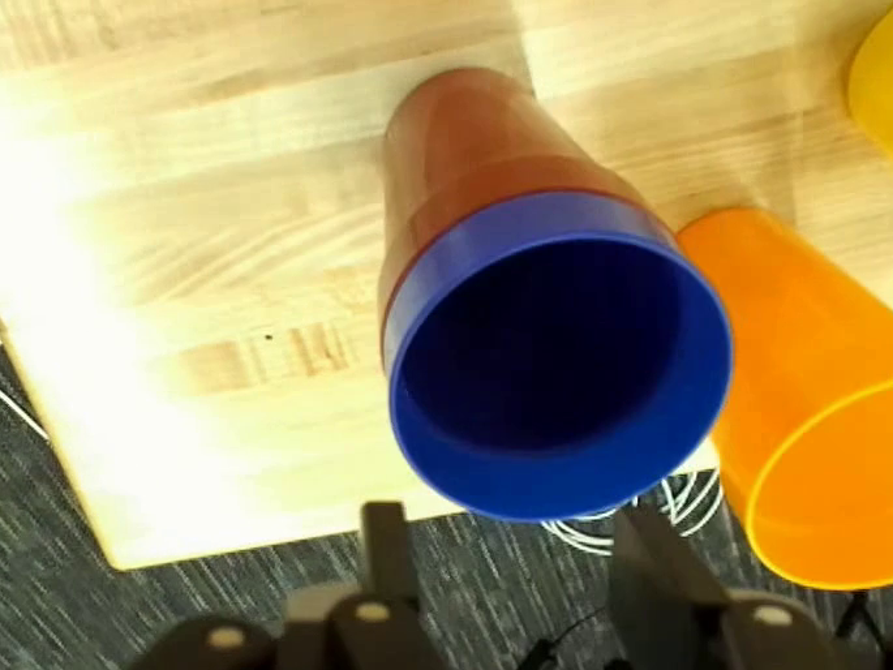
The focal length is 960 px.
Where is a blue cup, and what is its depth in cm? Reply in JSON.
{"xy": [556, 318], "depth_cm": 32.8}
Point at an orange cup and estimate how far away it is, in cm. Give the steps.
Location: (874, 439)
Edge pixels: (739, 518), (890, 310)
Size in the image = √((890 − 739)² + (518 − 310)²) = 257 px
Real size ≈ 8.5 cm
Depth = focal length × real size / size in the image = 960 × 8.5 / 257 = 31.8 cm
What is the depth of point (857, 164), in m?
0.40
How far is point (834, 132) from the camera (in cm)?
38.8
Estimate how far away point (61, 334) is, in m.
0.43
